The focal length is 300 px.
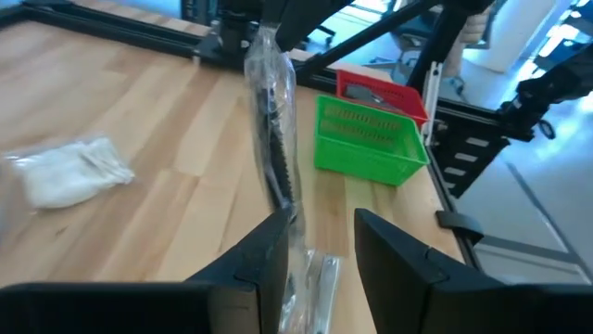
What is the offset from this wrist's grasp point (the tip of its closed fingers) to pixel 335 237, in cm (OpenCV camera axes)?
(3.1, 5.6, 22.1)

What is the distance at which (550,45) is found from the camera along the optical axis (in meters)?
3.717

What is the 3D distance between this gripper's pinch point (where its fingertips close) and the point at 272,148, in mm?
43

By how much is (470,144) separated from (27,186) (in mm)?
713

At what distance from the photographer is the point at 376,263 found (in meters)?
0.083

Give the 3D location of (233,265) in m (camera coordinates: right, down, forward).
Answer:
(-0.014, 0.020, 0.063)

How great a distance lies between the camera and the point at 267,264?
6.5 centimetres

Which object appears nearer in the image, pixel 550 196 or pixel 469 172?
pixel 469 172

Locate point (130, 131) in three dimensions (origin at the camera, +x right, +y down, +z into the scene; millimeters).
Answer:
(-215, -49, 382)

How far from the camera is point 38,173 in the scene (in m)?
0.282

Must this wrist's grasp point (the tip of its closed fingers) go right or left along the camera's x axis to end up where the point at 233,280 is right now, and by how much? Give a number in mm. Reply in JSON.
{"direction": "left", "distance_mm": 23}

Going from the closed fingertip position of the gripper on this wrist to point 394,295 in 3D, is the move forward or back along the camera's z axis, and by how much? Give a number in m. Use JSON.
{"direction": "back", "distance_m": 0.037}

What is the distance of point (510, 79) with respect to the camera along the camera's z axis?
3.896m

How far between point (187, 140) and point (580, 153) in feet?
12.012

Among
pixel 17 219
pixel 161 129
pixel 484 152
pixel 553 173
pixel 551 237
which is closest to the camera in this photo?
pixel 17 219

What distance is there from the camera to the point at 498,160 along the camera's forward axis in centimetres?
232.2

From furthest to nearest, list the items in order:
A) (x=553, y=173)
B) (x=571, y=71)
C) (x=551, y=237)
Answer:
1. (x=553, y=173)
2. (x=551, y=237)
3. (x=571, y=71)

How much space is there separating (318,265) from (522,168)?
2658mm

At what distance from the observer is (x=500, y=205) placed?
188.8 cm

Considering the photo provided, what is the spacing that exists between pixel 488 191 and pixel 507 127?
5.291 ft

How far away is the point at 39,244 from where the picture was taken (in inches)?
9.96

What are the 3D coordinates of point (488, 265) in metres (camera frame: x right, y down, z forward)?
(0.952, 0.480, 1.488)

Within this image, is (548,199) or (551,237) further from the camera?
(548,199)

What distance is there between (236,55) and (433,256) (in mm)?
560

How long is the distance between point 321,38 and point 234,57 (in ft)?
9.214

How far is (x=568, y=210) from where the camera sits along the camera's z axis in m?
2.025

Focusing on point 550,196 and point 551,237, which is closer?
point 551,237
